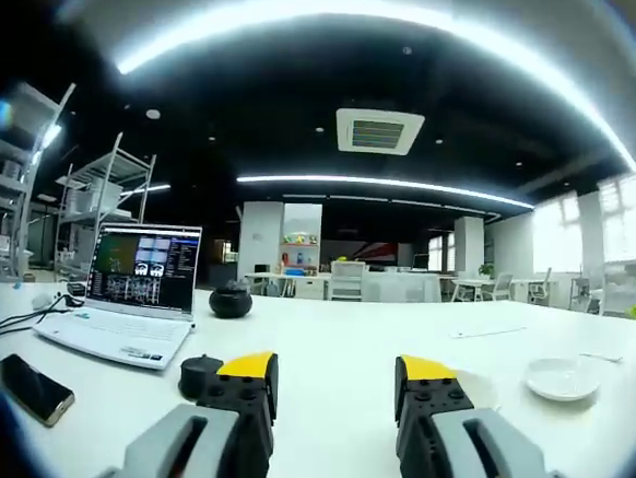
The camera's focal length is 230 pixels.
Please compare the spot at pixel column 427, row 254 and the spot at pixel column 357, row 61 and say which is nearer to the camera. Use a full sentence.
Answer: For the spot at pixel column 427, row 254 versus the spot at pixel column 357, row 61, closer to the camera is the spot at pixel column 357, row 61.
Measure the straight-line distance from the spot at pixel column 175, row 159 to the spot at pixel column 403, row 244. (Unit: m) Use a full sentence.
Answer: Taking depth into account, the spot at pixel column 175, row 159 and the spot at pixel column 403, row 244 are 5.23 m apart.
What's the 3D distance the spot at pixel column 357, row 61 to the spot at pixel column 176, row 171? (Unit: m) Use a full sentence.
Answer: In the real scene, the spot at pixel column 357, row 61 and the spot at pixel column 176, row 171 are separated by 3.73 m, point to point.
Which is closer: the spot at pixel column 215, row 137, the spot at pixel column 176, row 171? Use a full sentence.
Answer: Between the spot at pixel column 215, row 137 and the spot at pixel column 176, row 171, the one closer to the camera is the spot at pixel column 215, row 137.
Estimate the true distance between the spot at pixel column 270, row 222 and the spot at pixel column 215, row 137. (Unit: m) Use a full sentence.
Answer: Between the spot at pixel column 270, row 222 and the spot at pixel column 215, row 137, the distance is 2.94 m.
